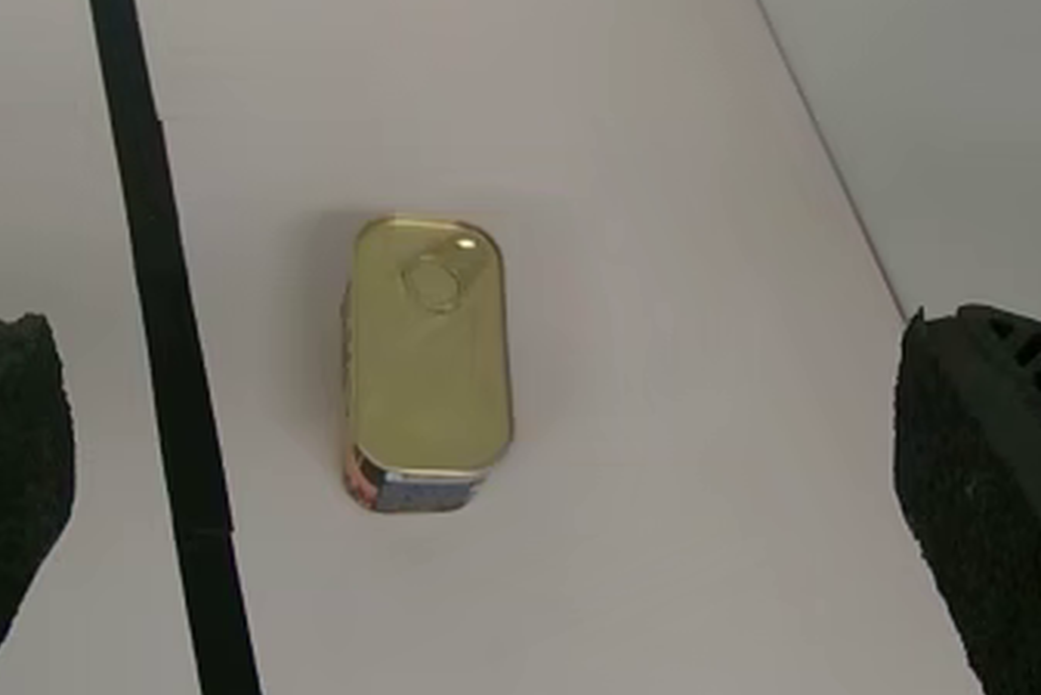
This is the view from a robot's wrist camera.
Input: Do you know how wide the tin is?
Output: 0.057 m
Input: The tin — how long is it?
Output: 0.106 m
